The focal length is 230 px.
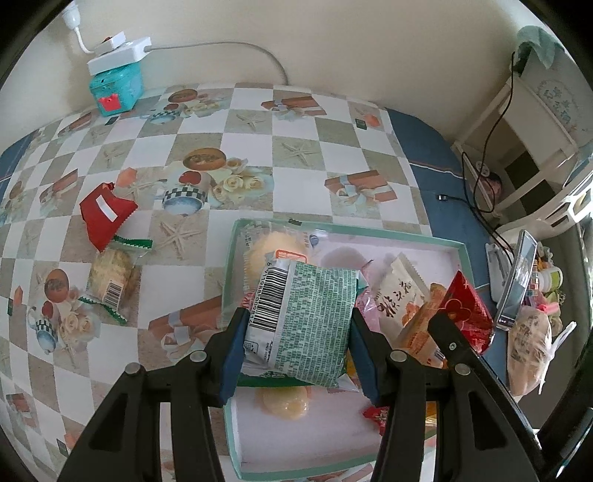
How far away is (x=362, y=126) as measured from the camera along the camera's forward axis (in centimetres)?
32.7

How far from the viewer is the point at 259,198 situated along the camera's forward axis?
23.7 centimetres

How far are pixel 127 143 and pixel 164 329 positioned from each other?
0.850ft

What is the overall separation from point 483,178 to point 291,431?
2.158 feet

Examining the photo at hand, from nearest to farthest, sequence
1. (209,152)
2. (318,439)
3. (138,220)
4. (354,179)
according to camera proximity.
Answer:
(318,439)
(138,220)
(209,152)
(354,179)

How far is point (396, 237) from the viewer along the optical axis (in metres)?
0.233

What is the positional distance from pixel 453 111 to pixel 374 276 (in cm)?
48.5

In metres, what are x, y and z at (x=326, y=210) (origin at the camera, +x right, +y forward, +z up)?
(0.034, 0.249, 0.049)

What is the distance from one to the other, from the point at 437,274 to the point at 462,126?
45.1 centimetres

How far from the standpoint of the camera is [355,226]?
0.216 metres

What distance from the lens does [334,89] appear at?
13.78 inches

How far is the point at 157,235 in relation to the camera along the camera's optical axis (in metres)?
0.199

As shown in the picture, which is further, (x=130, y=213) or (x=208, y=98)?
(x=208, y=98)

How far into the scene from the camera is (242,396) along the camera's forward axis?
16.5 centimetres

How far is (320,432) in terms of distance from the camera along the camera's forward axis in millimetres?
164

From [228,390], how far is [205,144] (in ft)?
0.907

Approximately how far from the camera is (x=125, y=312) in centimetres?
16.6

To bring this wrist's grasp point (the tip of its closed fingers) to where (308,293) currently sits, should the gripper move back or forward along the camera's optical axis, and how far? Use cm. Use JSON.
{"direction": "back", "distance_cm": 2.5}

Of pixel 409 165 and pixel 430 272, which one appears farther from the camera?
pixel 409 165

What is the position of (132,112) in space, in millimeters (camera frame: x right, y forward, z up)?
(-271, 250, 237)

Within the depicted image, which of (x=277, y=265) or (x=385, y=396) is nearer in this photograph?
(x=385, y=396)

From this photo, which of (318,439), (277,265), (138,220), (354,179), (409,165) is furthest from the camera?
(409,165)

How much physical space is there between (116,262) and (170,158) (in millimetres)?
144

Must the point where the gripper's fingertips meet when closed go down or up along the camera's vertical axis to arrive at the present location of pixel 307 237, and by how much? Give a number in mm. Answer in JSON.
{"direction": "up", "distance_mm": 49}

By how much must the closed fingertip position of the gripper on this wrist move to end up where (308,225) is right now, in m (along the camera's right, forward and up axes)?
(0.012, 0.073, 0.061)

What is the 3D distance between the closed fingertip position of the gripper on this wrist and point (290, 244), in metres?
0.062

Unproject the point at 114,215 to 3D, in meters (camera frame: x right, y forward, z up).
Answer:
(-0.170, 0.162, 0.037)
